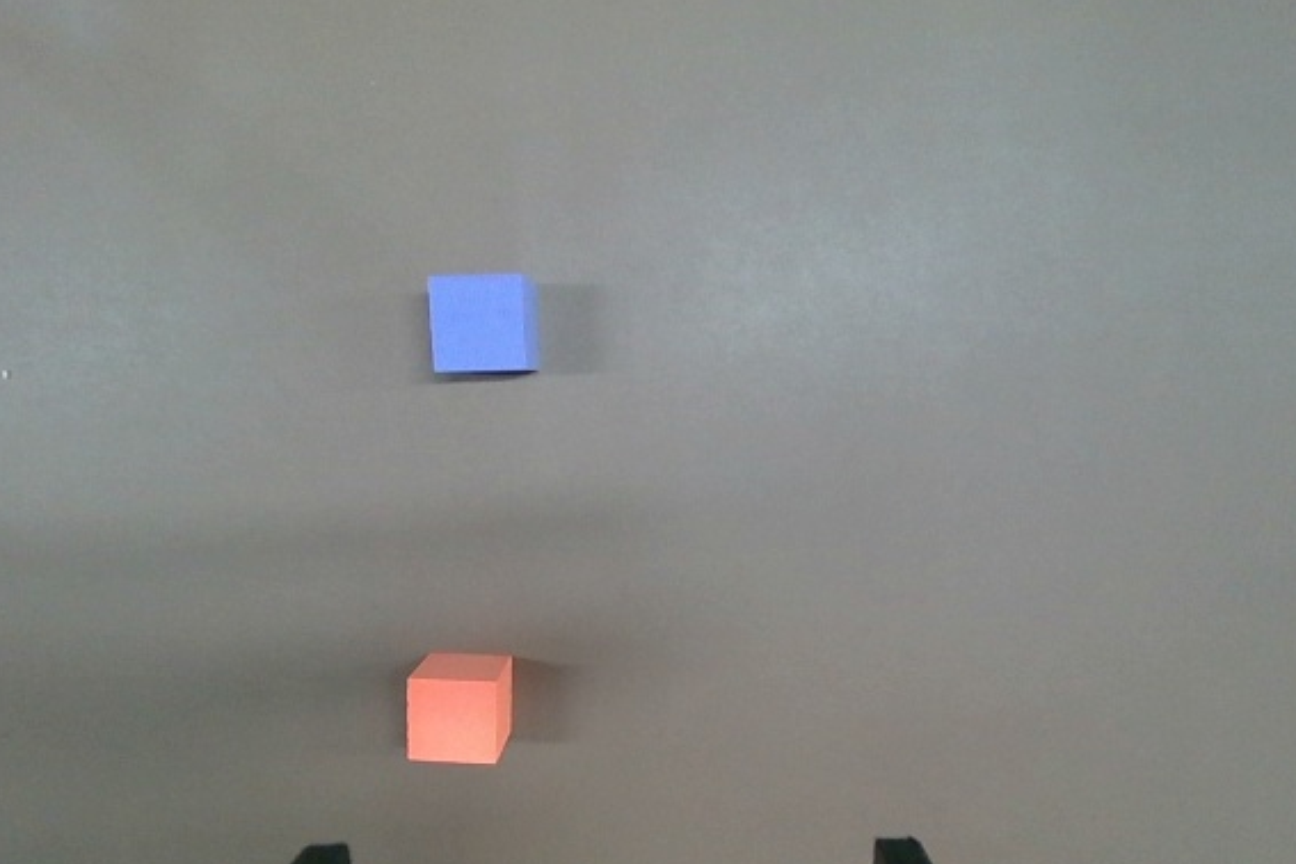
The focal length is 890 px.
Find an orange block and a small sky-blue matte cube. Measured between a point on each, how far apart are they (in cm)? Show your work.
Orange block: pixel (456, 689), depth ≈ 60.1 cm
Small sky-blue matte cube: pixel (481, 314), depth ≈ 55.4 cm
Gap across the image ≈ 24.5 cm
Depth gap = 60.1 - 55.4 = 4.7 cm
Distance = sqrt(gap across the image^2 + depth gap^2) = sqrt(24.5^2 + 4.7^2) = 24.9 cm
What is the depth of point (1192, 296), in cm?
60.9
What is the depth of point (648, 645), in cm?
66.2
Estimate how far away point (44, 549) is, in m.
0.648
